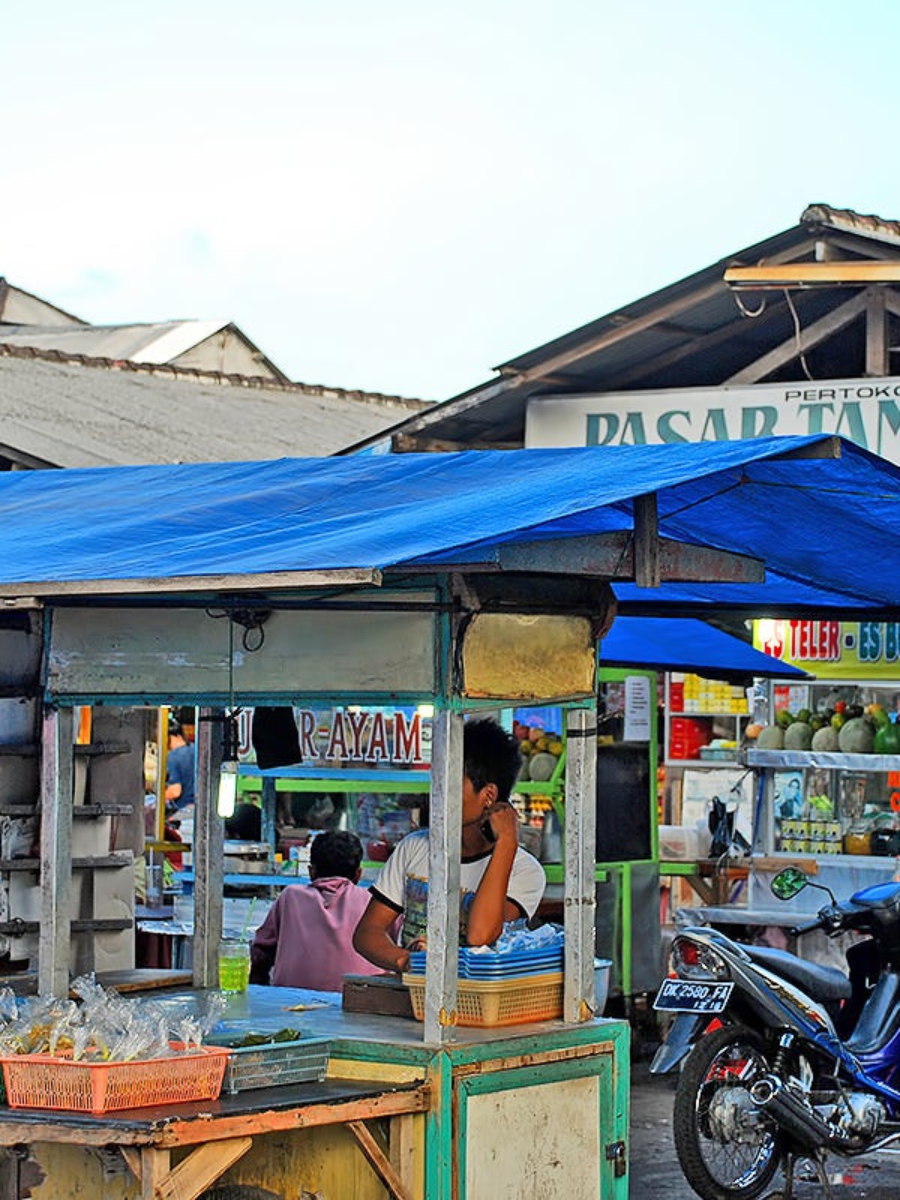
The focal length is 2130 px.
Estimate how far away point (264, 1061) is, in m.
5.793
